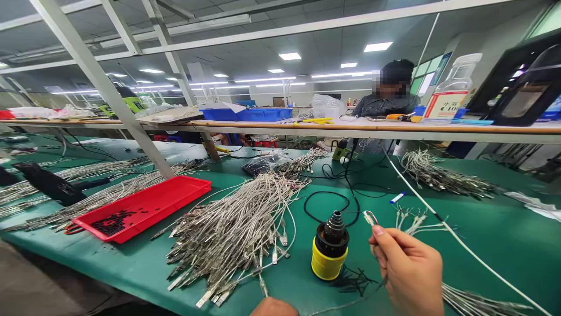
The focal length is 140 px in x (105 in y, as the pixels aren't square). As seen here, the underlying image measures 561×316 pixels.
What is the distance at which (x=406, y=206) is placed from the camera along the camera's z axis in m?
0.547

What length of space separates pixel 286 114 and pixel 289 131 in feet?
0.903

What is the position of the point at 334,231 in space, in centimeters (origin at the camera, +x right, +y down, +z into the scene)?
(10.2, 18.5, 25.2)

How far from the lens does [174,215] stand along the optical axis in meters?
0.620

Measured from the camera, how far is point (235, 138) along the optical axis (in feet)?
8.111

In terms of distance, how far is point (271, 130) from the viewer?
0.485 m

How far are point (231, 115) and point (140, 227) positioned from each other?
0.644m

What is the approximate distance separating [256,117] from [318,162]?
63.8 centimetres

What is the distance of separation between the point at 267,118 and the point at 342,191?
0.574 m

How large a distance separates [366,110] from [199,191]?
1315 mm

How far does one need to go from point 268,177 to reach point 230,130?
344 mm

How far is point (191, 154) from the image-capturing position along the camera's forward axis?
1337 millimetres

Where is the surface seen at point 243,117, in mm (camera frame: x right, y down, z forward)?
(-149, -222, 595)

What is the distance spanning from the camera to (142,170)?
110.5 cm

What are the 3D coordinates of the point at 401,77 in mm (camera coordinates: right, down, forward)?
(750, -656, 776)

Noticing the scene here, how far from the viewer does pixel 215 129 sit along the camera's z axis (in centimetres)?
56.2

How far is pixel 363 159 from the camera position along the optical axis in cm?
104.8

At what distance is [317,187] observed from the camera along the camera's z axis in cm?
71.8
